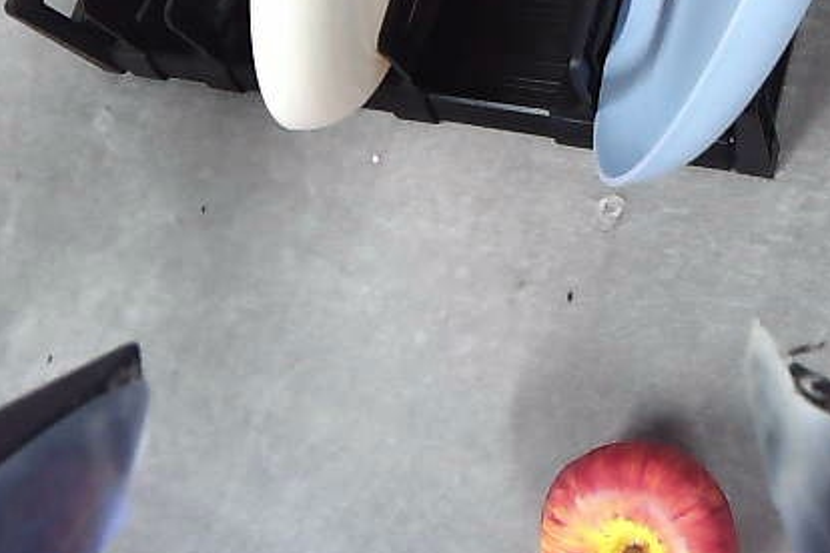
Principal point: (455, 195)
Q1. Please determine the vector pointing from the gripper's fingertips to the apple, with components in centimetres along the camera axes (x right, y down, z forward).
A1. (6.3, 8.6, 17.9)

